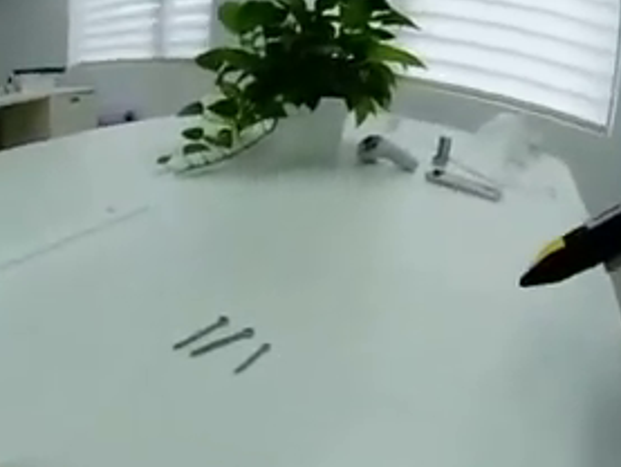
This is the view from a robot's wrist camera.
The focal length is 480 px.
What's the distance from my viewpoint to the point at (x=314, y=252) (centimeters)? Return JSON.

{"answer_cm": 49.4}

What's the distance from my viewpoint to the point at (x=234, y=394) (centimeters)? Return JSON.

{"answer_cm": 27.4}

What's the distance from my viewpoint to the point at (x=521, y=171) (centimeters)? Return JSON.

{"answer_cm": 120.1}

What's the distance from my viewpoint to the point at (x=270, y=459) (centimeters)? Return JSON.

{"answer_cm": 22.8}

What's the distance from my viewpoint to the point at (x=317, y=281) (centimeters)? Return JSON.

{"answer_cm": 43.0}

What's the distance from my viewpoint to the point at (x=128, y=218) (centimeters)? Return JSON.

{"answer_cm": 53.8}

